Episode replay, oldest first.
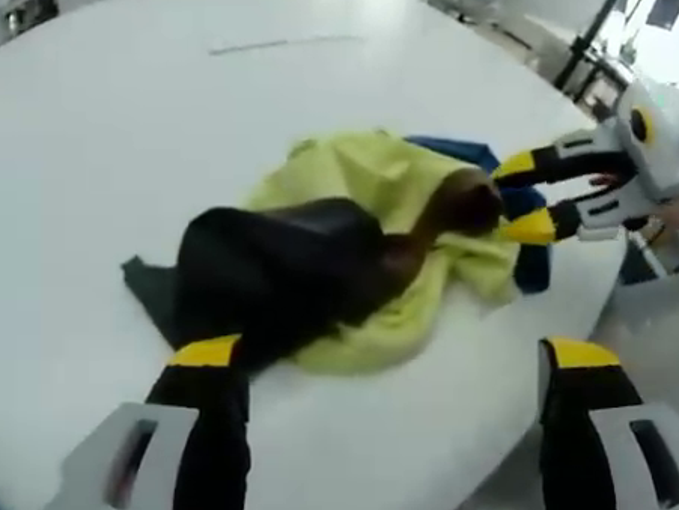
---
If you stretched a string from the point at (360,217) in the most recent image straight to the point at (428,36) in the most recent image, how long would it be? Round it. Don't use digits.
Sixty-three centimetres
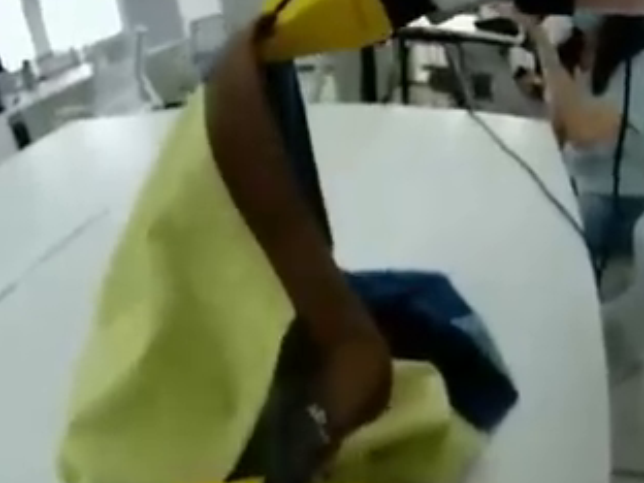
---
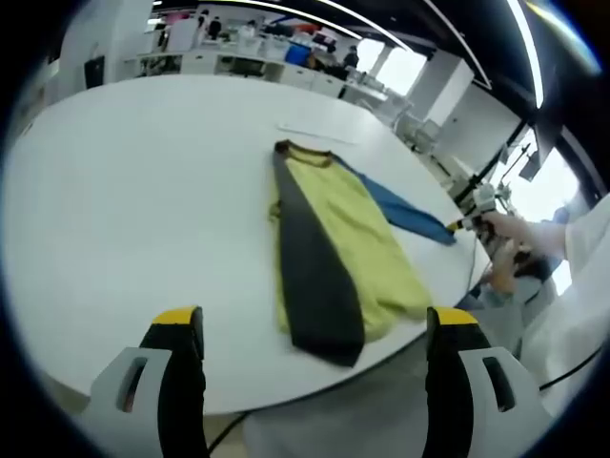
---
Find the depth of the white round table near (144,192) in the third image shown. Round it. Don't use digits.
Twenty-four centimetres
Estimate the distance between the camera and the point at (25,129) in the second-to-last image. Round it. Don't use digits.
Three hundred nine centimetres
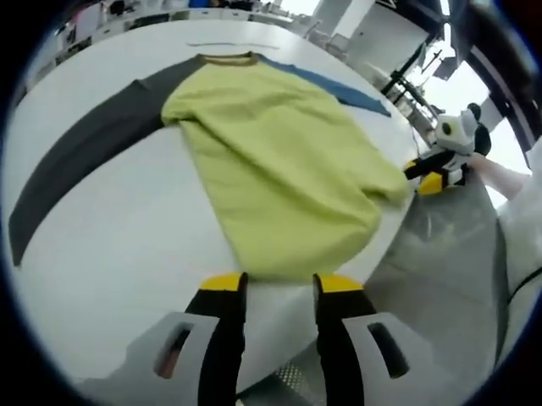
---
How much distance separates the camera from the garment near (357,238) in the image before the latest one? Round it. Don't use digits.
Thirty-five centimetres
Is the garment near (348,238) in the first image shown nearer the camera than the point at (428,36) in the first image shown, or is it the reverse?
The garment near (348,238) in the first image shown
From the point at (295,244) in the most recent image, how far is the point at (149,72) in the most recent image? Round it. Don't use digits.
Thirty-five centimetres
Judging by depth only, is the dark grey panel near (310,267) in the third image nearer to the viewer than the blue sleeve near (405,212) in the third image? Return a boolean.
True
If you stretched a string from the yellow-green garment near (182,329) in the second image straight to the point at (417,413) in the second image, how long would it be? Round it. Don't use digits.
Thirteen centimetres
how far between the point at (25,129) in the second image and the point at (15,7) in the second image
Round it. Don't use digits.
Three hundred ninety-seven centimetres
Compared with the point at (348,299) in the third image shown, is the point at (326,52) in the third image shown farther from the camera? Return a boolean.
True
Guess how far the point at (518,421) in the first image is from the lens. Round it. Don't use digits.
Nineteen centimetres
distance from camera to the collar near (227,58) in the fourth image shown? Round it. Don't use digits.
Twenty-seven centimetres
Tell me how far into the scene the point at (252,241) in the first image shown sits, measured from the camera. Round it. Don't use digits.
Fourteen centimetres
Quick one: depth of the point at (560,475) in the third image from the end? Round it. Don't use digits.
Twenty centimetres
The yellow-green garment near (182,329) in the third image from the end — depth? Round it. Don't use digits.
Thirteen centimetres
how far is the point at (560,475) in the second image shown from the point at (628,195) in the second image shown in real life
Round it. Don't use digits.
Ninety-five centimetres
